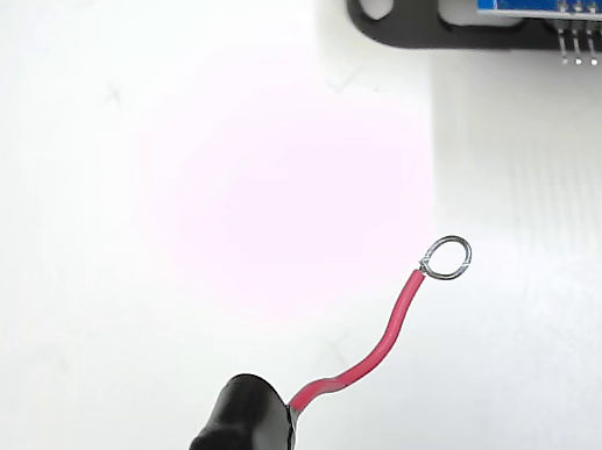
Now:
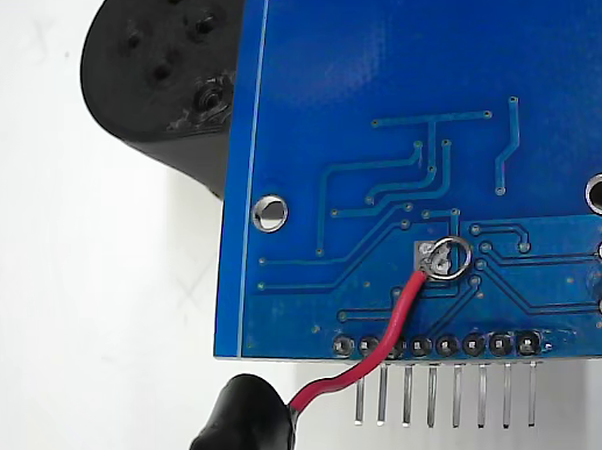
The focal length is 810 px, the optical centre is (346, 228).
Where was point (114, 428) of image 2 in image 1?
[271, 179]
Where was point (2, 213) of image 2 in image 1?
[149, 38]
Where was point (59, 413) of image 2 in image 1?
[208, 173]
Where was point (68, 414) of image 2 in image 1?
[218, 173]
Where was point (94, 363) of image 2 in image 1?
[252, 133]
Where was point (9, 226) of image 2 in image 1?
[158, 46]
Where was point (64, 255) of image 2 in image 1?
[221, 63]
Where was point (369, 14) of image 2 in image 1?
out of view
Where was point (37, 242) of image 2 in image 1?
[191, 55]
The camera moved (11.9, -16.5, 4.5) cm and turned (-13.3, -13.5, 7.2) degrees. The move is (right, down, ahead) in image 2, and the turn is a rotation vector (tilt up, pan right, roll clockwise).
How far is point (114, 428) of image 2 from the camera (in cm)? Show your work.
In image 1: (271, 179)
Lens distortion: too large to triangulate
Depth by eye ≈ 26.3 cm
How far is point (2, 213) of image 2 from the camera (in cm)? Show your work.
In image 1: (149, 38)
Lens distortion: too large to triangulate
Depth by eye ≈ 31.1 cm
